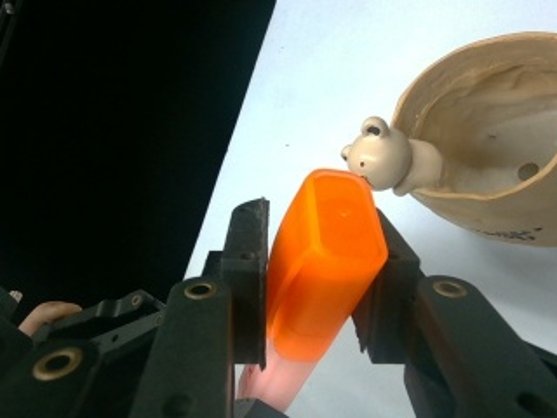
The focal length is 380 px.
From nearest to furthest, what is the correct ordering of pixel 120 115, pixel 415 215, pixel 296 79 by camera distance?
pixel 415 215 → pixel 296 79 → pixel 120 115

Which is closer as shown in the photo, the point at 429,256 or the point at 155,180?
the point at 429,256

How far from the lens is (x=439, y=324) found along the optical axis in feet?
0.204

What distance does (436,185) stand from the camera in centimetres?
15.0

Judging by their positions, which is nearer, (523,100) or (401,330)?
(401,330)

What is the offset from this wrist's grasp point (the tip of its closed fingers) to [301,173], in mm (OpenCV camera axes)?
(16, -41, 252)

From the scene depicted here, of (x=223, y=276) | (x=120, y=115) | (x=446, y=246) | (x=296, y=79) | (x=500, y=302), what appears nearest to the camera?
(x=223, y=276)

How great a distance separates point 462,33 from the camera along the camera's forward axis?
0.836ft

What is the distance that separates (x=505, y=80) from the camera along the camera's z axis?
16.2cm

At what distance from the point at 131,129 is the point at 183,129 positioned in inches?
5.71

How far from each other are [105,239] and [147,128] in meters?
0.330

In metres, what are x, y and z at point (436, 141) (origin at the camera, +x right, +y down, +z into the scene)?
(0.078, -0.033, 0.188)

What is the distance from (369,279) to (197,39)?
3.750 ft

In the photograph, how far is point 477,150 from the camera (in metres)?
0.210

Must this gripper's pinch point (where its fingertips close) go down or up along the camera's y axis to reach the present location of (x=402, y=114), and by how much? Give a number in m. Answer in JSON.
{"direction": "up", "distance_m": 0.050}

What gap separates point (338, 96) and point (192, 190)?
84.6 centimetres

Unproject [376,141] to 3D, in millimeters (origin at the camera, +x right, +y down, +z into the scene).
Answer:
(37, -26, 145)

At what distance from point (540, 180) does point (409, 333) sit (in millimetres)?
78

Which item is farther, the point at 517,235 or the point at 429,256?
the point at 429,256

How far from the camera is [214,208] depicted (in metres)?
0.507

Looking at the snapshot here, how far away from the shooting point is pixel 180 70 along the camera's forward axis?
1058 millimetres

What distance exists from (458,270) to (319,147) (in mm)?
181

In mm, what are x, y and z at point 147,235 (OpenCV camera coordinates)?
(-383, 78, 1093)

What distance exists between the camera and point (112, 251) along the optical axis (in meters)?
1.053

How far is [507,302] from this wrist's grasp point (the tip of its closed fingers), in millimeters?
134

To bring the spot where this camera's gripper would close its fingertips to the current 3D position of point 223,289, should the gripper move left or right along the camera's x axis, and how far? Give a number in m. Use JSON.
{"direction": "left", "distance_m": 0.017}

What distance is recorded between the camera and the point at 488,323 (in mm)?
62
